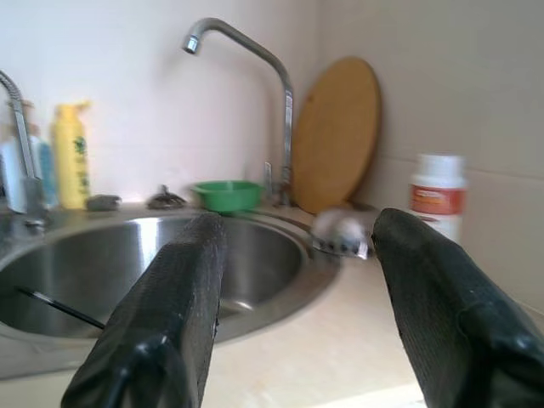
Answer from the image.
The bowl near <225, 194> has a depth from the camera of 63.0 centimeters.
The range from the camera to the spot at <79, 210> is 63.6 centimeters.
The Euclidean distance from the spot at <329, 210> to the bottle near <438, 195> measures 18.3 centimeters.
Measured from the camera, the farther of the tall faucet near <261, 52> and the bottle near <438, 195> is the tall faucet.
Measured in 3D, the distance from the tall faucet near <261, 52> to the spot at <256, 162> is 23.3 centimeters.
